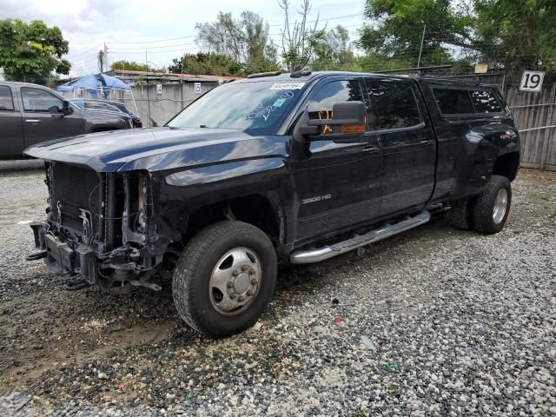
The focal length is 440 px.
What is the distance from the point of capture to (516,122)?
440 inches

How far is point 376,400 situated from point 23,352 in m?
2.29

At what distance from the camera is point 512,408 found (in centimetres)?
246

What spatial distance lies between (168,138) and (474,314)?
8.95ft

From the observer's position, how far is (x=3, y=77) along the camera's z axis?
3378 centimetres

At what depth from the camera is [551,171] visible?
35.6 ft

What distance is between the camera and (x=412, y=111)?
4594 millimetres

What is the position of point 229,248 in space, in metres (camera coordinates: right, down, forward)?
(-0.32, 0.27, 2.97)

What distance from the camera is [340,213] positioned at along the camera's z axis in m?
3.88

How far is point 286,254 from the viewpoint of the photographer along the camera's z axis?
11.7 ft

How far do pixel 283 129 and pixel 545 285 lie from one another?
2.86 meters

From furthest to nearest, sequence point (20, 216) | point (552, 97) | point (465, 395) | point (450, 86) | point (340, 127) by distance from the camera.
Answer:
point (552, 97) → point (20, 216) → point (450, 86) → point (340, 127) → point (465, 395)

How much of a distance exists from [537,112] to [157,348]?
36.5 feet

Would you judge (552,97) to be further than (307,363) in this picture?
Yes

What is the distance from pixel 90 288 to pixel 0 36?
37.2m

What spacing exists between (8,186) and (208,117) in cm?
641

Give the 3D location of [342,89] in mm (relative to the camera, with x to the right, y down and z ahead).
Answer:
(581, -1064, 3955)

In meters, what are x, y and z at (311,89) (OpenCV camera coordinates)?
(0.28, -1.00, 3.68)

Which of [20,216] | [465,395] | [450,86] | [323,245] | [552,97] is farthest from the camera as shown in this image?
[552,97]

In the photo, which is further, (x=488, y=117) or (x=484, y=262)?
(x=488, y=117)

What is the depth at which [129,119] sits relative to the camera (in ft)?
35.6

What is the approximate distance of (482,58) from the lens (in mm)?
12320

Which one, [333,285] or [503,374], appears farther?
[333,285]
